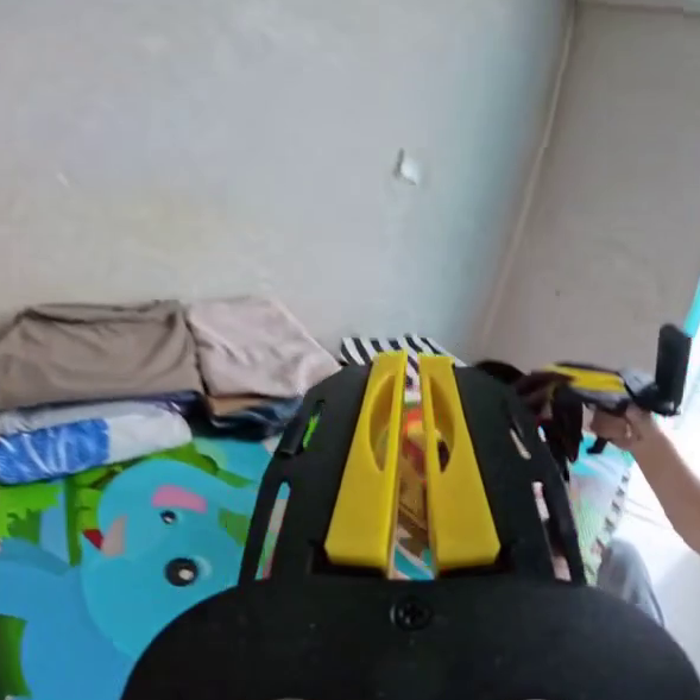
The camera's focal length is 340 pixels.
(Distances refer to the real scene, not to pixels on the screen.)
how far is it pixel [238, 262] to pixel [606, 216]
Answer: 2.227 m
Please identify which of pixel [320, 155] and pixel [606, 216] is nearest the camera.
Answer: pixel [320, 155]
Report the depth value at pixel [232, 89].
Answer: 0.823 m
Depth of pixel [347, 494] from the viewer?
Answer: 0.073 m
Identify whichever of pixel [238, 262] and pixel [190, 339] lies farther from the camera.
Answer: pixel [238, 262]
